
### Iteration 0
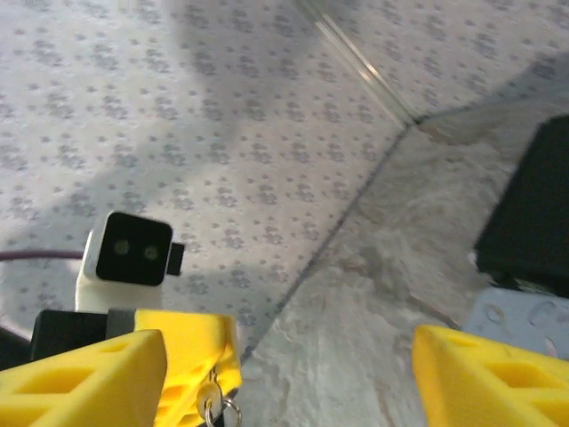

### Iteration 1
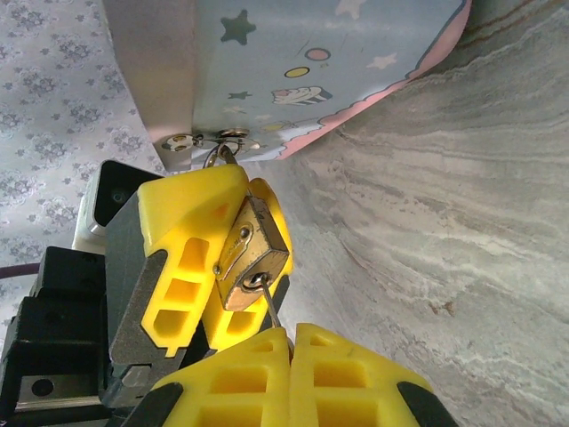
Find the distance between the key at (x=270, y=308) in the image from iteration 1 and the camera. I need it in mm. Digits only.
111
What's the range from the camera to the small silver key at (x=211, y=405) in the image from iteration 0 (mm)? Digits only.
153
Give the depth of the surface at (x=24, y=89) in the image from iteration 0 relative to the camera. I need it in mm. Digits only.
573
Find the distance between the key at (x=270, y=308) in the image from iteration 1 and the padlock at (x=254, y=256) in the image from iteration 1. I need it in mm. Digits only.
19
